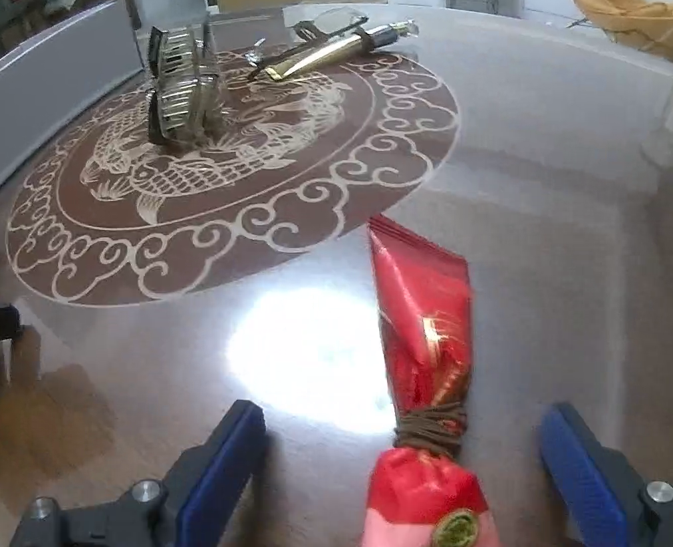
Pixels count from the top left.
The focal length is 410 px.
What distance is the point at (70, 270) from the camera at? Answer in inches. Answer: 7.4 inches
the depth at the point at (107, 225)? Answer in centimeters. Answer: 20.7 centimeters
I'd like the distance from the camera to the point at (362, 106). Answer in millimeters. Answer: 253 millimeters
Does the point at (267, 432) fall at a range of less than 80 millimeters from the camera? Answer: Nope
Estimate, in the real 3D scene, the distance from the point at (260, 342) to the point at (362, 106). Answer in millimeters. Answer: 177 millimeters
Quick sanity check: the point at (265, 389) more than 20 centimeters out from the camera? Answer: Nope
